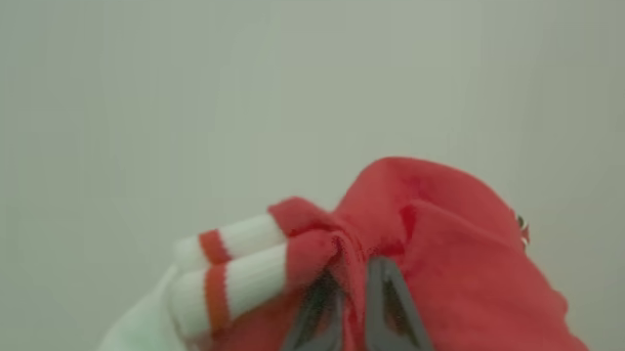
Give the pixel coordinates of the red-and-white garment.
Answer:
[478,310]

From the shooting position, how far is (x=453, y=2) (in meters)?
0.54

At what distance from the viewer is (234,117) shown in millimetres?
445

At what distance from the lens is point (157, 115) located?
0.41 metres

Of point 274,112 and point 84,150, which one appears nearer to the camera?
point 84,150

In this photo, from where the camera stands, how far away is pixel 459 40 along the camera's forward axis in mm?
551

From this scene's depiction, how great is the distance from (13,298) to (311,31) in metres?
0.33

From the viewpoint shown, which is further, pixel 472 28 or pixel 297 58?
pixel 472 28

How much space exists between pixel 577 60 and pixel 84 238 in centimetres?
60.6

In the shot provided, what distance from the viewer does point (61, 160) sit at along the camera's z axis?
38.5 centimetres

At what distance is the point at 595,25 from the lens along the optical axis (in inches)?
25.72

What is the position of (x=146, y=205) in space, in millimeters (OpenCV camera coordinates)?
(-132, 25, 414)

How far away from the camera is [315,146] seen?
0.48 metres

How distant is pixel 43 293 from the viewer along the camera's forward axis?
381mm

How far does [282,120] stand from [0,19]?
21.5 centimetres

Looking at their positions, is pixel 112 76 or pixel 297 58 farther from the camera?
pixel 297 58

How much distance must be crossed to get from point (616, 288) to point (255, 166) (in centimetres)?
64.3

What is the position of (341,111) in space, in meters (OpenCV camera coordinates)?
(0.031, -0.060, 0.495)
